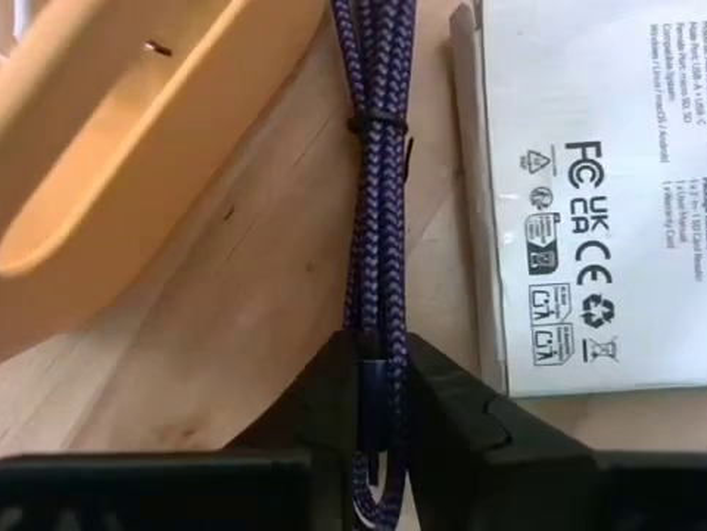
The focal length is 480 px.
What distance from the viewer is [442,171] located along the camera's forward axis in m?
0.119

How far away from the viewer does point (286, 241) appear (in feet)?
0.387

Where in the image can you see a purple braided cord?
(376, 177)

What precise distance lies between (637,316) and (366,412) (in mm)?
62

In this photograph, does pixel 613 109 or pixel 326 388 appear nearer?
pixel 326 388

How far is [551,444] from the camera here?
0.060 metres

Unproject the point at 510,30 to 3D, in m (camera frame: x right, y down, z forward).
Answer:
(0.035, -0.053, 0.109)

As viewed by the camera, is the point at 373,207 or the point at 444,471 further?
the point at 373,207

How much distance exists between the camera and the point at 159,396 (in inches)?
4.53

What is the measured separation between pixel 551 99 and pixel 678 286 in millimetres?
48

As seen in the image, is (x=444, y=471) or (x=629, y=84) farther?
(x=629, y=84)

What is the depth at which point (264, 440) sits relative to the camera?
0.059 metres

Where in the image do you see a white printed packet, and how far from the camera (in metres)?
(645, 177), 0.104 metres

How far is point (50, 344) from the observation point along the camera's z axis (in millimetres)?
113

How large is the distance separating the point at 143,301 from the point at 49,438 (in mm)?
41

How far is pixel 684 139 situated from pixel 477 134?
1.69 inches

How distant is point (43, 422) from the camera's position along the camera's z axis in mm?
113

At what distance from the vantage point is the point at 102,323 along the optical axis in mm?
115

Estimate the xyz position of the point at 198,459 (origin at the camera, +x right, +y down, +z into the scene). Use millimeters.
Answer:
(-11, 14, 34)
